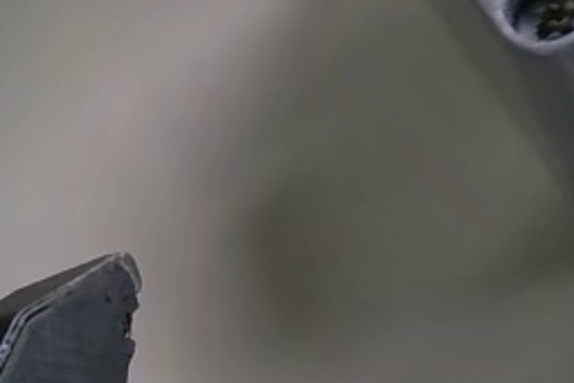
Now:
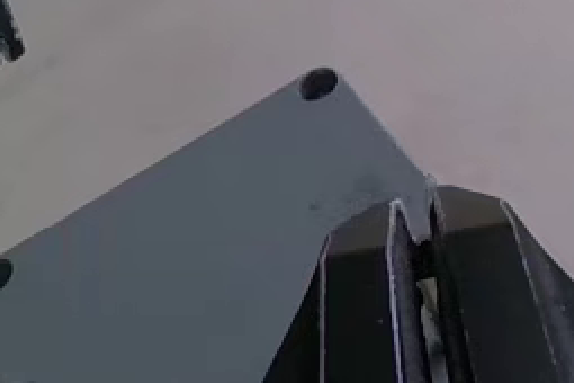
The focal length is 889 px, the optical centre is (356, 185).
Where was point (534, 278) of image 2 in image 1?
on the gripper
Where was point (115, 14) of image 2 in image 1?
out of view
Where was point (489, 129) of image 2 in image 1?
out of view
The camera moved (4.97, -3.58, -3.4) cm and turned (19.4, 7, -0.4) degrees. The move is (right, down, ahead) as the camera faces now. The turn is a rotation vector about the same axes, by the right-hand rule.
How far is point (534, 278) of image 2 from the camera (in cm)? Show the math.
Same point in image 1: it moves with the camera, so can't triangulate
Estimated depth ≈ 7.7 cm
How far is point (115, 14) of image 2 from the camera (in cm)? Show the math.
Same point in image 1: out of view, so can't triangulate
Estimated depth ≈ 26.9 cm
